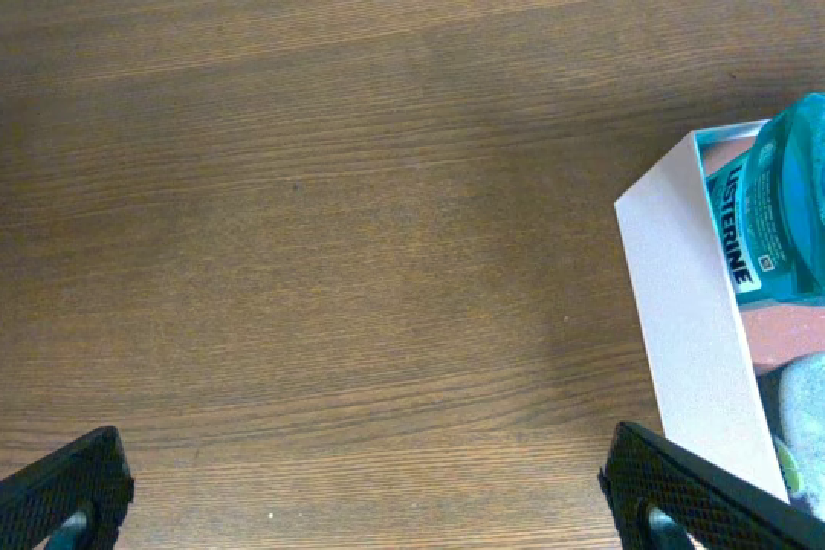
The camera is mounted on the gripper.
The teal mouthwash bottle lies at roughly 177 millimeters from the camera.
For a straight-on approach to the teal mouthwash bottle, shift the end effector 151 millimeters to the right and 23 millimeters up.
